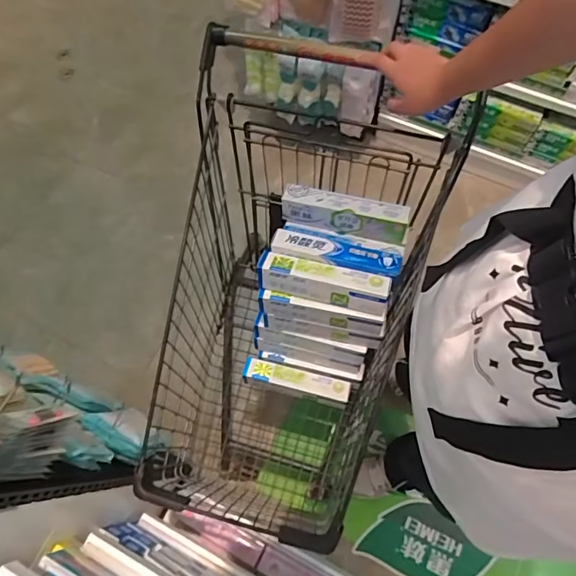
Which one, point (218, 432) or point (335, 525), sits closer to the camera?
point (335, 525)

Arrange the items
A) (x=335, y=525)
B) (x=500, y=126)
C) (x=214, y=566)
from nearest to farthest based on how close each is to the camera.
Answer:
(x=335, y=525) → (x=214, y=566) → (x=500, y=126)

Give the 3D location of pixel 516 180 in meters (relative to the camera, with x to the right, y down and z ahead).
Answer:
(0.770, -0.361, 1.519)

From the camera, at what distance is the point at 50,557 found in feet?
2.063

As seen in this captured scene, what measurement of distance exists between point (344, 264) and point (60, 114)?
5.070 ft

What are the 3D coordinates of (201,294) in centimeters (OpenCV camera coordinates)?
(-16.5, 1.2, 86.1)

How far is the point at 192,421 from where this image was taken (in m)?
0.923

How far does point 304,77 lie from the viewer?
1.313 metres

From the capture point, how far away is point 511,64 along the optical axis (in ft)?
1.719

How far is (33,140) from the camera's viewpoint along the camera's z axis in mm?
1674

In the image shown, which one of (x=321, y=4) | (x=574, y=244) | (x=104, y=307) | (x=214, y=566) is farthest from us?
(x=104, y=307)

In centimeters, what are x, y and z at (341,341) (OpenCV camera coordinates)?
(10.2, 10.2, 86.0)

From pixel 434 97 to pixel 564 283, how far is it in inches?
16.65

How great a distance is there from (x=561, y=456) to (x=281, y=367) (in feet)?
2.231

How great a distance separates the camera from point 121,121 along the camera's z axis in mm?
1674

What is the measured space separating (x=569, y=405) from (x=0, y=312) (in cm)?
165.0

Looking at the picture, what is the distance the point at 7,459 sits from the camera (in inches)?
19.66

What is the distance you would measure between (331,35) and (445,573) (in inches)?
57.41

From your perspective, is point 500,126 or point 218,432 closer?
point 218,432

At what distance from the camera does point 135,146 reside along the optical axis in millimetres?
1693

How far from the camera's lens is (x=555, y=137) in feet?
4.437

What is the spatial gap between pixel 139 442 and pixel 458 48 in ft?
4.283

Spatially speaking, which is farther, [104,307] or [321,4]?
[104,307]
